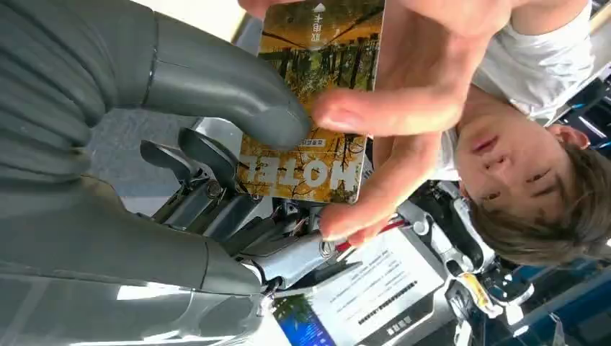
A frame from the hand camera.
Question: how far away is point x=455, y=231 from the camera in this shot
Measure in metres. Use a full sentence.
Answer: From where the picture was taken, point x=455, y=231 is about 1.73m away.

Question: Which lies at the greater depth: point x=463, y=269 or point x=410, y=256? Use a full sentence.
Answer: Between point x=463, y=269 and point x=410, y=256, the object deeper in the scene is point x=410, y=256.

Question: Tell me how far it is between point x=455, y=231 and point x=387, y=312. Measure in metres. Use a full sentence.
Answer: Measured point to point, point x=455, y=231 and point x=387, y=312 are 5.33m apart.

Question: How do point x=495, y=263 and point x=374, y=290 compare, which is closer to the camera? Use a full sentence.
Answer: Out of point x=495, y=263 and point x=374, y=290, closest to the camera is point x=495, y=263.

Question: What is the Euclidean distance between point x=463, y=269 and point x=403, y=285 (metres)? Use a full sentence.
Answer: The direct distance between point x=463, y=269 and point x=403, y=285 works out to 5.47m.

